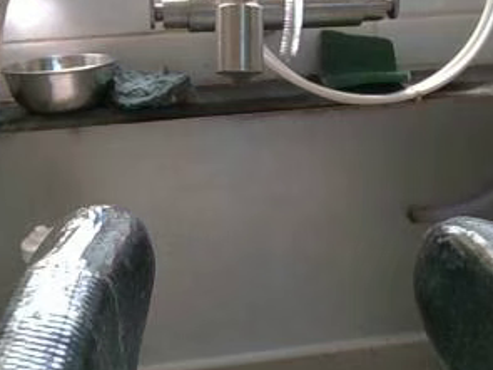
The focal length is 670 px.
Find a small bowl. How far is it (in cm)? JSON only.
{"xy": [69, 82], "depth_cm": 48.6}
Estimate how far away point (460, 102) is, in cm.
53.7
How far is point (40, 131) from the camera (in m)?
0.496
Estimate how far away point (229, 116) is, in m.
0.510
